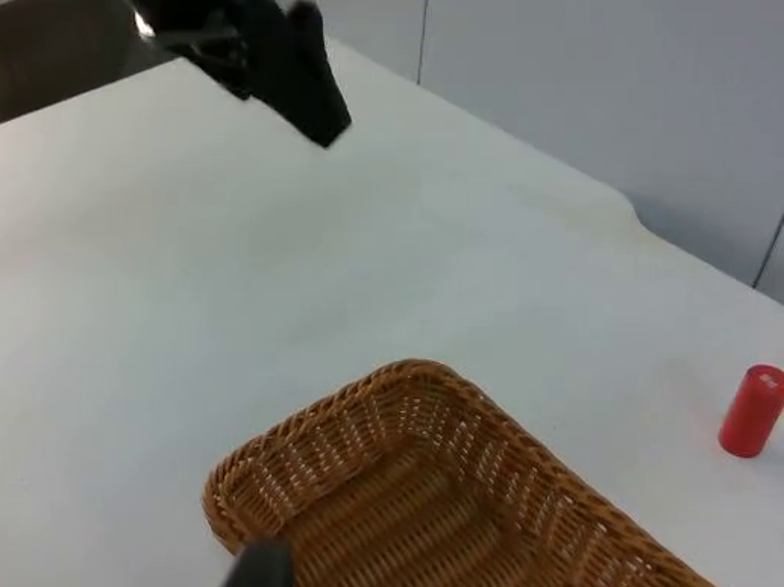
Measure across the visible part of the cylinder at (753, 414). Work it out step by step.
Real span ~ 6.7 cm
Edge pixels: (733, 454), (777, 367)
Span in the image = sqrt((777 - 733)**2 + (454 - 367)**2) = 97 px
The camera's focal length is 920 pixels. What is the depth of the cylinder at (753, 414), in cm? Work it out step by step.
Distance from the camera = focal length * real span / span in the image = 920 * 6.7 / 97 = 63.5 cm
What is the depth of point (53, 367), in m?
0.69
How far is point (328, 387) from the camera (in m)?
0.67
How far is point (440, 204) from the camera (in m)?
0.84
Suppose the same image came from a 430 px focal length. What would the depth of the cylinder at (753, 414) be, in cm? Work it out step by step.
Distance from the camera = focal length * real span / span in the image = 430 * 6.7 / 97 = 29.7 cm
